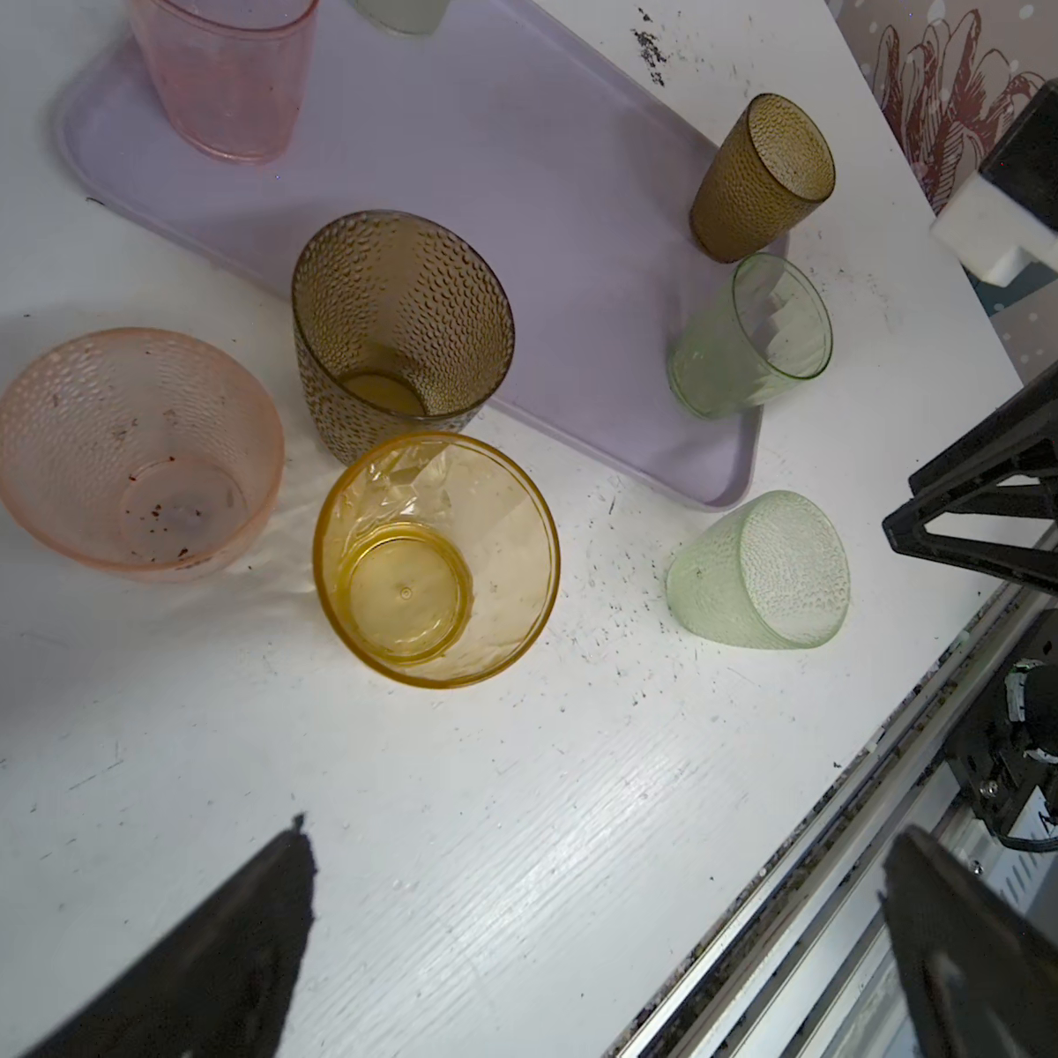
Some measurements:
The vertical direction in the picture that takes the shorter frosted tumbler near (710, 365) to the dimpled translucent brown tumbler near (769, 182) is up.
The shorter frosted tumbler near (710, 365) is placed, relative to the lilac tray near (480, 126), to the right in this shot.
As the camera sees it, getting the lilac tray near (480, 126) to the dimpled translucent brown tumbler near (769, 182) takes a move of 6.9 inches to the right, 1.4 inches down and 0.3 inches back.
